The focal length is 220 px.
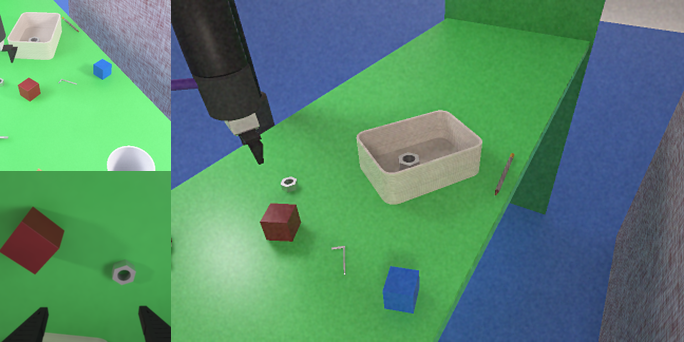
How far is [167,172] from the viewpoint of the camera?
0.683 ft

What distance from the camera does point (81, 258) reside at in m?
0.264

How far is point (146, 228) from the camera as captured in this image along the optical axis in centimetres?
23.9

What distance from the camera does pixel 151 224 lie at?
23.7 cm

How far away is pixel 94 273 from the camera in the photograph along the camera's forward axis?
275mm

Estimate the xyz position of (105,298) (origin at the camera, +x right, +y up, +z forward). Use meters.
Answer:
(0.027, -0.057, 0.295)

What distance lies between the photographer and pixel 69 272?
27.6 cm

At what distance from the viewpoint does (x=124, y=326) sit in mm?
324

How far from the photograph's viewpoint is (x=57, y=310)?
12.26 inches

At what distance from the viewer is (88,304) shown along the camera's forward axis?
0.993 ft
